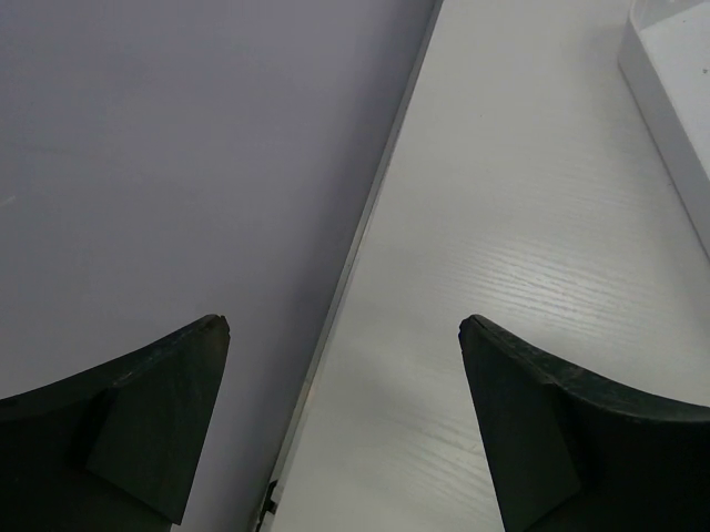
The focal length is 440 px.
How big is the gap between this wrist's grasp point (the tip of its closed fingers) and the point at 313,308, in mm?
151

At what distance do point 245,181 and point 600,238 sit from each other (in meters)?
0.188

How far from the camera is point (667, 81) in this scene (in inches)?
8.74

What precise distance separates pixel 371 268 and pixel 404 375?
68mm

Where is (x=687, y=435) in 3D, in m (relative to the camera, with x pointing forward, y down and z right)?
(0.046, 0.017, 0.035)

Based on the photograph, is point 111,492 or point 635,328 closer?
point 111,492

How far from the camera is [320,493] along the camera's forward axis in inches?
10.53

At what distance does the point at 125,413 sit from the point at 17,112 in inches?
4.16

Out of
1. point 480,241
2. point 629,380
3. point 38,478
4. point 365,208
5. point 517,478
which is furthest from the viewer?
point 365,208

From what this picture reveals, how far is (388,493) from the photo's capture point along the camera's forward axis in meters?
0.251

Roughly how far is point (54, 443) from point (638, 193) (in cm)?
25.6

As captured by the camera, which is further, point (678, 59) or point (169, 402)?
point (678, 59)

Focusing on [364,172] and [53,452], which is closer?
[53,452]

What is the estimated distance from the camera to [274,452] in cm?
29.4

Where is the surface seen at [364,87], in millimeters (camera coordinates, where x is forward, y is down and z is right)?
(283, -121, 4)

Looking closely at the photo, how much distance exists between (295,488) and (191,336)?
195 millimetres

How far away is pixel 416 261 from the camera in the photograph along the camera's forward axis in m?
0.264

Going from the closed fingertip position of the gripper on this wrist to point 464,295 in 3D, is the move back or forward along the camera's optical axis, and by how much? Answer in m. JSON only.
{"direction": "forward", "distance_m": 0.101}

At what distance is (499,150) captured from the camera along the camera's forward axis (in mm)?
254

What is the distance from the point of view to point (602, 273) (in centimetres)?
22.4

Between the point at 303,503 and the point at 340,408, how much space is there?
0.212ft

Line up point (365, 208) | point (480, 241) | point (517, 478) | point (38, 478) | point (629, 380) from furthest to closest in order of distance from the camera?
point (365, 208) > point (480, 241) > point (629, 380) > point (517, 478) > point (38, 478)

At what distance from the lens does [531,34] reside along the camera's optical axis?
0.256 metres

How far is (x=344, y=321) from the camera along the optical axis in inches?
10.88

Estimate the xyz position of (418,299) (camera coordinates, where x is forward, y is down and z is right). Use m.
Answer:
(0.260, 0.017, 0.036)

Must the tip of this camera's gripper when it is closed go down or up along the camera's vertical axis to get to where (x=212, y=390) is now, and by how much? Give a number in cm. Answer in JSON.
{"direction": "down", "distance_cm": 2.1}

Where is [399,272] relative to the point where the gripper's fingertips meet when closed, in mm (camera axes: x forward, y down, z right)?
(118, -16, 31)
